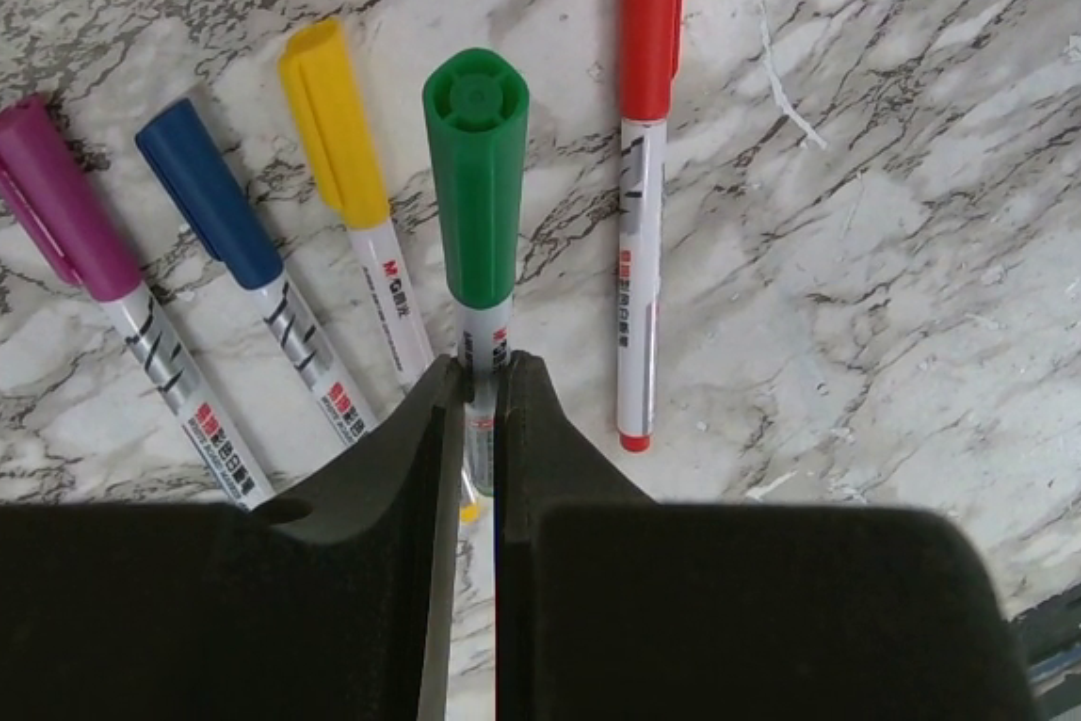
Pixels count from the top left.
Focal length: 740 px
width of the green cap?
11 millimetres
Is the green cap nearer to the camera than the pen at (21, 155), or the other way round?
The green cap
